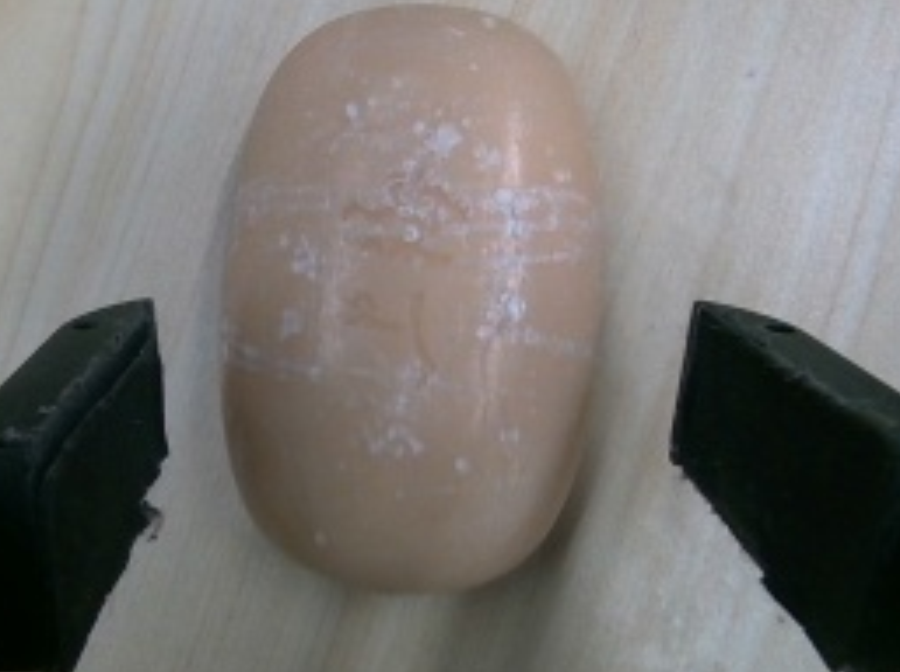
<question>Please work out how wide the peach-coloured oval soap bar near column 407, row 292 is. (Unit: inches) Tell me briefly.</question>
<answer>Somewhere near 2.2 in.</answer>
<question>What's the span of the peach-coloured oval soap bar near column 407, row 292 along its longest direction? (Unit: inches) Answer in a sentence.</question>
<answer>I'd put the peach-coloured oval soap bar near column 407, row 292 at 3.6 in.</answer>
